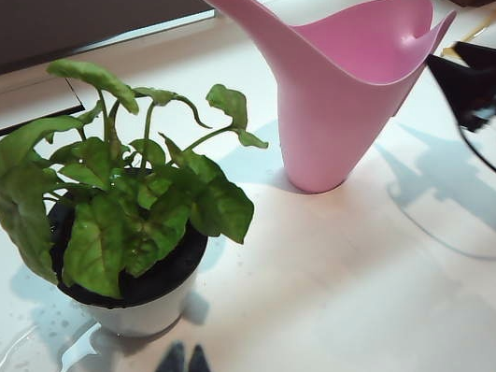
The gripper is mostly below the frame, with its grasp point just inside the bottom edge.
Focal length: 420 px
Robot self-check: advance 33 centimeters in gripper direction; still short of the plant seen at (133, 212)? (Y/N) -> N
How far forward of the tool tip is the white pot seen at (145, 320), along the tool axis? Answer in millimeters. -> 196 millimeters
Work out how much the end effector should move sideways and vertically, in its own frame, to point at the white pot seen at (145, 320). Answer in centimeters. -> Left by 6.4 centimeters; down by 19.0 centimeters
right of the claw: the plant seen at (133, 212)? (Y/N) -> N
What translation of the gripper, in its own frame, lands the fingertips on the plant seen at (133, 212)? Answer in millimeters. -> Left by 53 millimeters; down by 62 millimeters; forward by 162 millimeters
